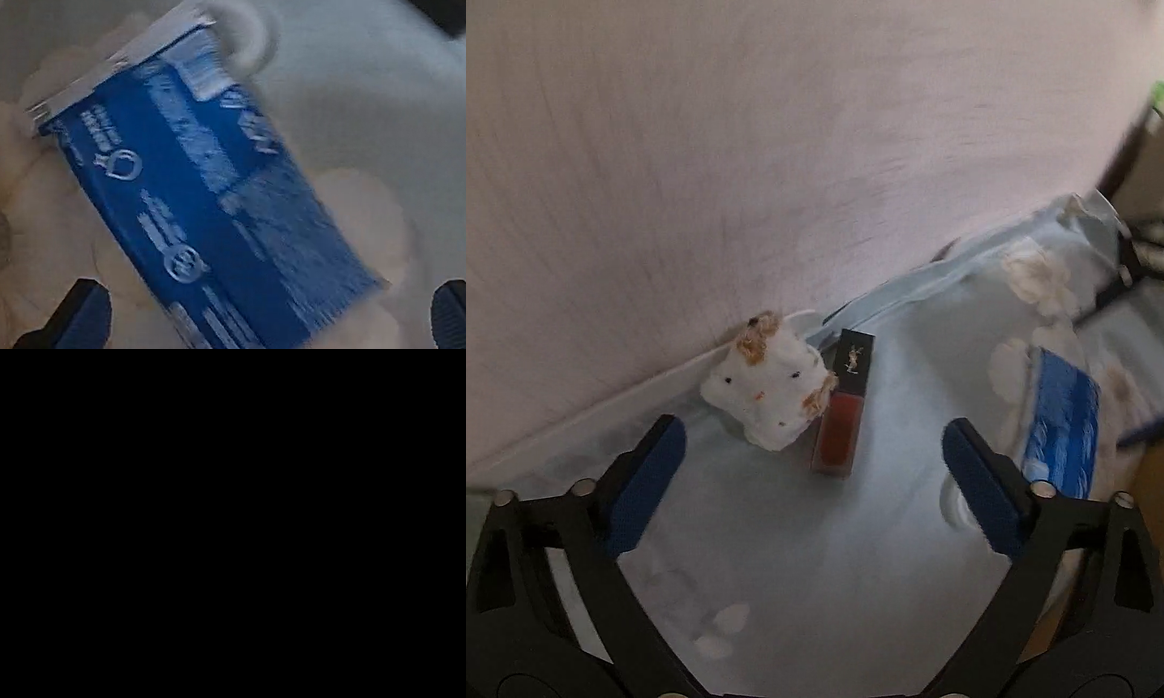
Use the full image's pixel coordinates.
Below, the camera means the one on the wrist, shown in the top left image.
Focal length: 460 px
The blue packet near 208,192 measures 0.06 metres across.
The blue packet near 208,192 lies at roughly 0.14 metres from the camera.
